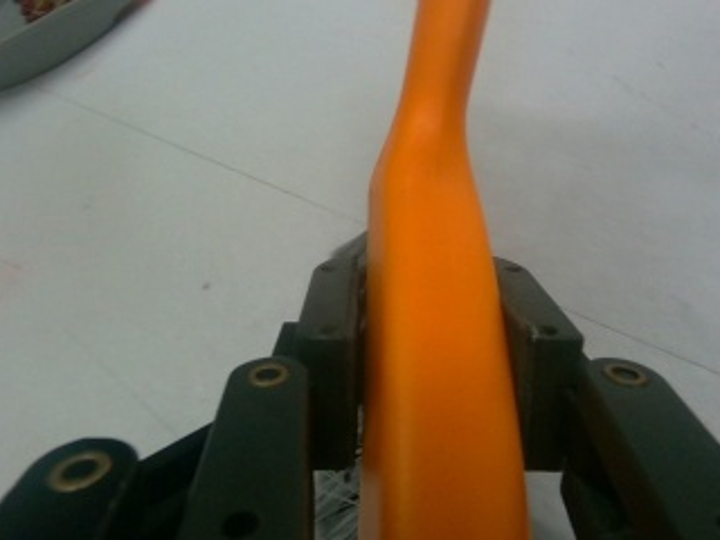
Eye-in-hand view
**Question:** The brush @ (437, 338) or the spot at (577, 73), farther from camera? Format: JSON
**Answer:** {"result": "spot at (577, 73)"}

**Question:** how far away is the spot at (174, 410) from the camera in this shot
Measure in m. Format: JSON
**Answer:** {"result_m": 0.164}

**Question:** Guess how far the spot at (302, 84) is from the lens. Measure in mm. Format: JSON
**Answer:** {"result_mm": 222}

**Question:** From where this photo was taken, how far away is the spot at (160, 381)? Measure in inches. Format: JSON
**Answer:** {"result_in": 6.7}

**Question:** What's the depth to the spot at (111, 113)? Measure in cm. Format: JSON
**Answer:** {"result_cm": 26.6}

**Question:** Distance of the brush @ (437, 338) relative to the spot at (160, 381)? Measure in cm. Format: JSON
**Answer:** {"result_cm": 12.7}

